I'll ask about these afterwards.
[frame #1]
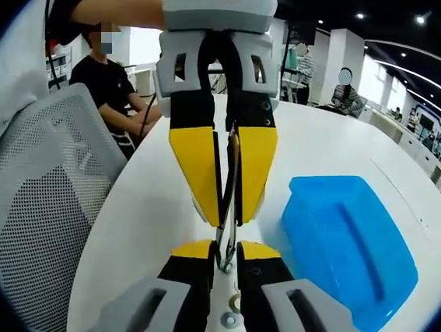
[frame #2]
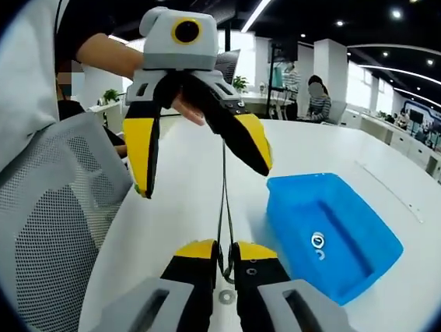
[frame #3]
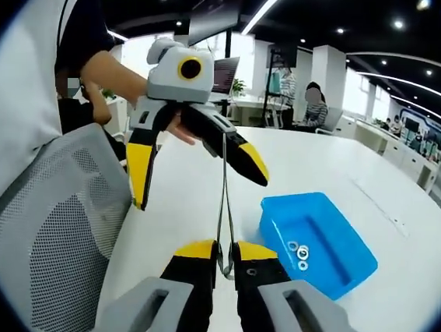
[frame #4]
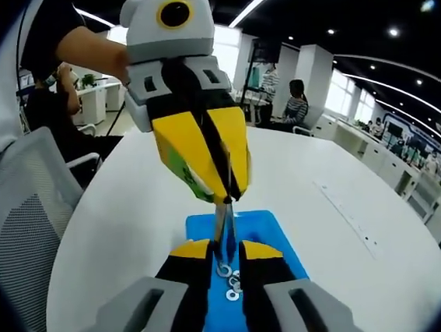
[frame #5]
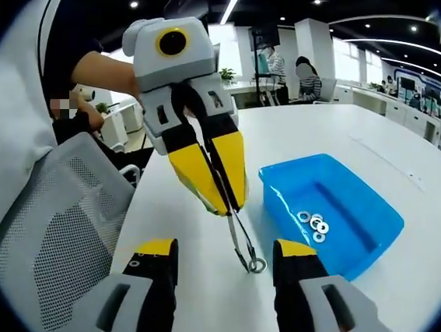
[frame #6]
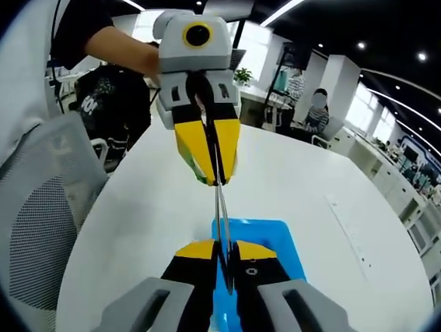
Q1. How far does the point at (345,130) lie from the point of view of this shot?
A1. 2500 mm

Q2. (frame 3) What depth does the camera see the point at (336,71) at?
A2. 2935 mm

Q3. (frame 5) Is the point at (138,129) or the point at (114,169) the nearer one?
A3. the point at (114,169)

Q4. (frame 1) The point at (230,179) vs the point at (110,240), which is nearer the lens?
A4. the point at (230,179)

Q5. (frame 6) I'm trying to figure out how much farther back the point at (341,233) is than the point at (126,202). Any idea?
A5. 50 mm

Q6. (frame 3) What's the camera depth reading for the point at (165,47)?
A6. 142 mm

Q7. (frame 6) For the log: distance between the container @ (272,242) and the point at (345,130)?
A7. 3378 mm

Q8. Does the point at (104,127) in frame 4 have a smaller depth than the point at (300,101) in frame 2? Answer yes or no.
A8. yes

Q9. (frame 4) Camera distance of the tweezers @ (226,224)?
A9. 84 mm

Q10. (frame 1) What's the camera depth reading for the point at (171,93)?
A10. 76 mm

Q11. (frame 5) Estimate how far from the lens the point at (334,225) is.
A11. 161 mm

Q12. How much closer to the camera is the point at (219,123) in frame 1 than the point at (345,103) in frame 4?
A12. 3761 mm

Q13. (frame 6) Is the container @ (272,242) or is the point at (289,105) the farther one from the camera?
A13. the point at (289,105)

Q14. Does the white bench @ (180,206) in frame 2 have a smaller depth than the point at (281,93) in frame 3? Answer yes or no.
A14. yes

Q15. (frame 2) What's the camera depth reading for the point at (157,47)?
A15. 115 mm

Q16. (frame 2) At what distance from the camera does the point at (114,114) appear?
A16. 2614 mm

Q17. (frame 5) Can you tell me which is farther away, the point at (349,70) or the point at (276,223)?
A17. the point at (349,70)

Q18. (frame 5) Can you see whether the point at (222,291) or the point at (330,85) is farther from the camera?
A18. the point at (330,85)

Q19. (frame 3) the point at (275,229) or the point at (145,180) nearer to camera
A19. the point at (145,180)

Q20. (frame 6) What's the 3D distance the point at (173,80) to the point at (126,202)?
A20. 225 mm

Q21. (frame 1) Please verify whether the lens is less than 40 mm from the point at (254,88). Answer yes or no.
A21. no

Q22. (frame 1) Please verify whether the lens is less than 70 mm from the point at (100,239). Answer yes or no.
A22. no

